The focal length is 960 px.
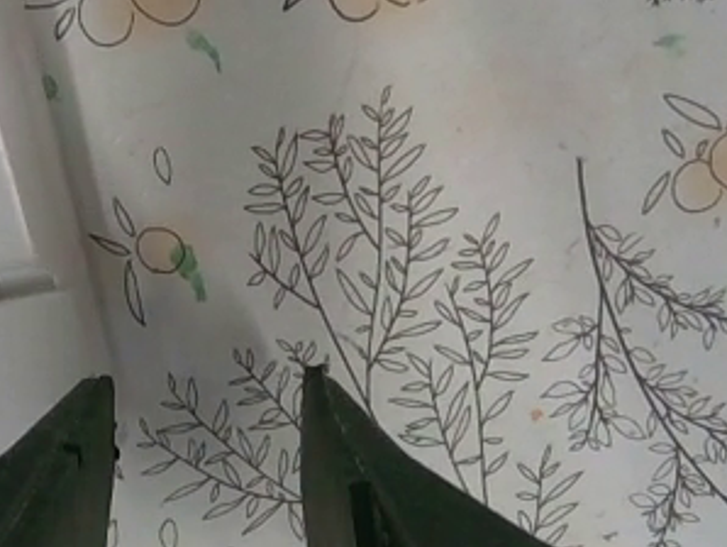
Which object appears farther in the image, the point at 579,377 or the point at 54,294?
the point at 579,377

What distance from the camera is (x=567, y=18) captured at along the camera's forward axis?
0.150 metres

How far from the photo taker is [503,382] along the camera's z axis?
17.2cm

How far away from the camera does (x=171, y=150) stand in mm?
152

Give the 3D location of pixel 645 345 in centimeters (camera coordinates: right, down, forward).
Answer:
(4.7, 1.2, 17.1)

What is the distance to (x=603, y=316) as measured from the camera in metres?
0.168

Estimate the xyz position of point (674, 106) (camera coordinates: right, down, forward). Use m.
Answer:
(0.047, -0.026, 0.157)

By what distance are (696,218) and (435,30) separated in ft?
0.173

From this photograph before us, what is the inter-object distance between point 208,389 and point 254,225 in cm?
3.1

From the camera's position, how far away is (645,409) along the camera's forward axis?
0.576 ft

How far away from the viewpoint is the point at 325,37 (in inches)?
5.82

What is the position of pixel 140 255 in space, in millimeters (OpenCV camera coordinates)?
(-37, -3, 157)

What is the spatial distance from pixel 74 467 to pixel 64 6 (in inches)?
2.94

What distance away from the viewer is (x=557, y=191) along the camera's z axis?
0.160m

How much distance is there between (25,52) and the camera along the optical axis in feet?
0.455

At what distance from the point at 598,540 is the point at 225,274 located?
0.282 ft

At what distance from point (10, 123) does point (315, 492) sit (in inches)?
2.65

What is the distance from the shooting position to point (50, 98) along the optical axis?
0.147 m

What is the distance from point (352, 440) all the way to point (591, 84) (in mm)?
72

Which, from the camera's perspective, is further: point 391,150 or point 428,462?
point 428,462

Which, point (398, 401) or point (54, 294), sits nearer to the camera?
point (54, 294)
